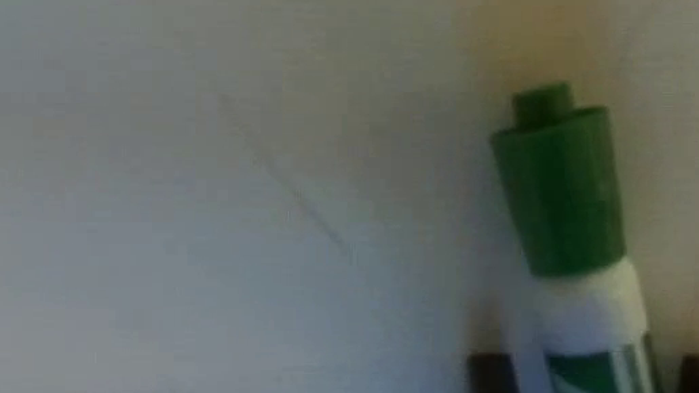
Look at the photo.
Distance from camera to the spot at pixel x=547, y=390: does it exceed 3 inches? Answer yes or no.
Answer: Yes
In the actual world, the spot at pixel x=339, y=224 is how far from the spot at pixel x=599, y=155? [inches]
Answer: They're about 1.8 inches apart.
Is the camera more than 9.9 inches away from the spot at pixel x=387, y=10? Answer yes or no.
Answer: No
